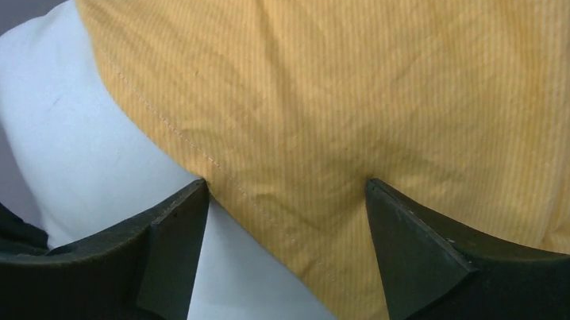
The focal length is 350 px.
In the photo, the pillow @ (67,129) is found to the left of the gripper.
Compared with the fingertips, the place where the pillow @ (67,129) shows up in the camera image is higher.
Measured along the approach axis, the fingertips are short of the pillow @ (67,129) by 1.3 inches.
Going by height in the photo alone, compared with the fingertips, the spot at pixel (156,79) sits higher.
